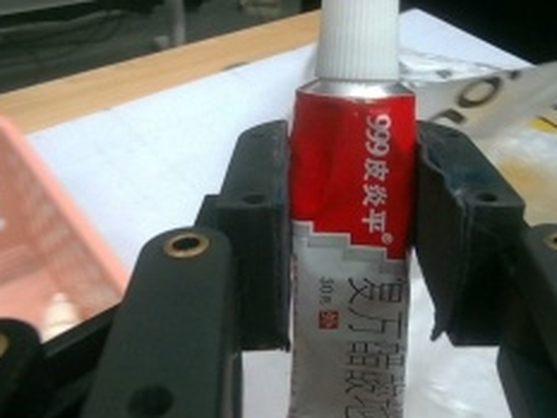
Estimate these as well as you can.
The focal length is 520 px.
(1) i need the depth for the surface at [303, 349]
Use millimeters.
Solution: 101 millimetres
(2) What's the difference between how far the surface at [106, 234] is and how far the surface at [330, 178] is from the camera (millimeters)?
Solution: 232 millimetres
(3) Which lies at the greater depth: the surface at [30, 37] or the surface at [440, 392]?
Solution: the surface at [30, 37]
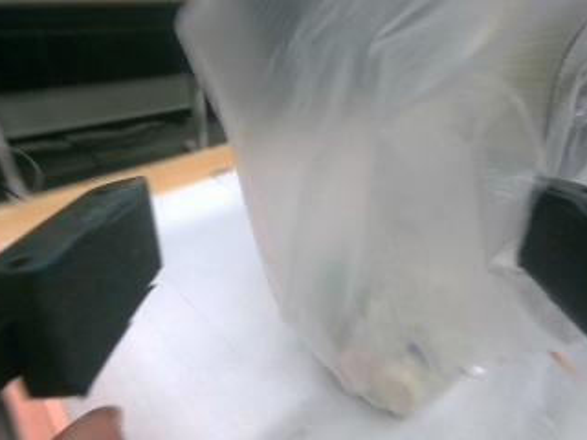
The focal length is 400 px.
(4) i need the depth for the surface at [263, 347]
Use millimeters.
Solution: 285 millimetres
(5) What's the difference between how far the surface at [52, 48] is and how far the surface at [221, 290] is from the camera (millimeters)?
Solution: 1082 millimetres
(6) Which lies at the greater depth: the surface at [21, 164] or the surface at [175, 292]?
Solution: the surface at [21, 164]
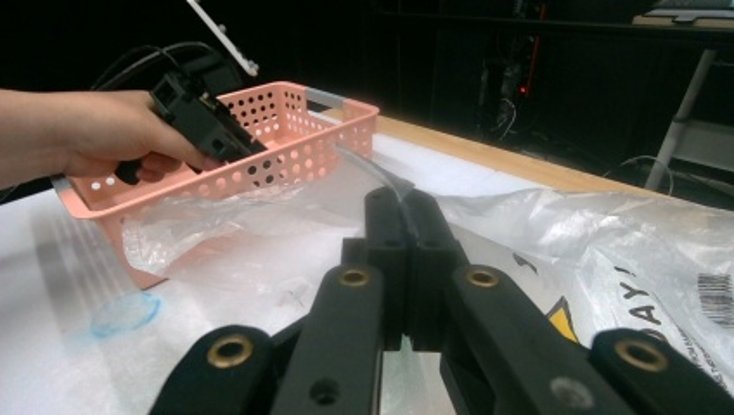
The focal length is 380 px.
(7) i need the depth for the surface at [291, 265]
Use millimeters.
Solution: 328 millimetres
(8) Which lies at the greater depth: the surface at [71, 230] or the surface at [527, 140]?
Solution: the surface at [527, 140]
